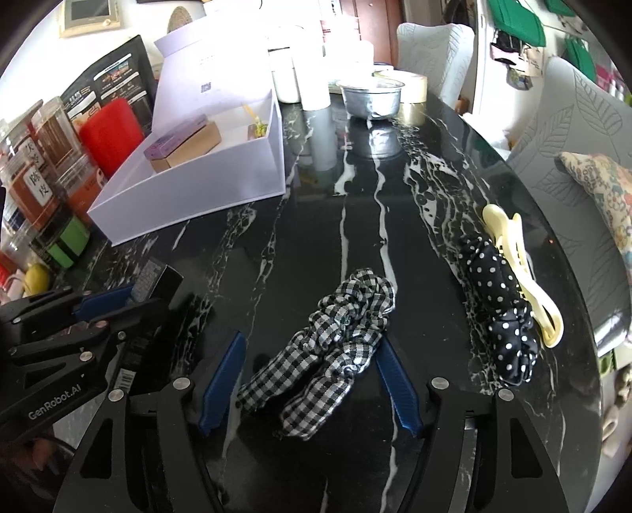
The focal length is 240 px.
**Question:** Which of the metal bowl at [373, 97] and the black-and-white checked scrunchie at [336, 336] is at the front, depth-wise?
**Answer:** The black-and-white checked scrunchie.

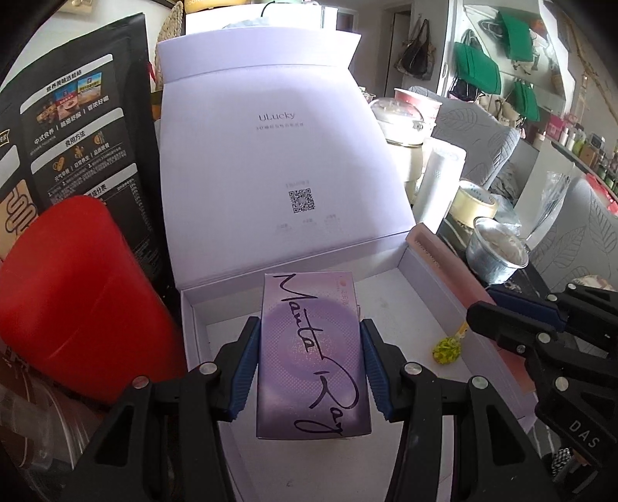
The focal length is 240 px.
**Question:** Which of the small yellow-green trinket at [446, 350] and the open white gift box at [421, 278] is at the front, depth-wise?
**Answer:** The small yellow-green trinket.

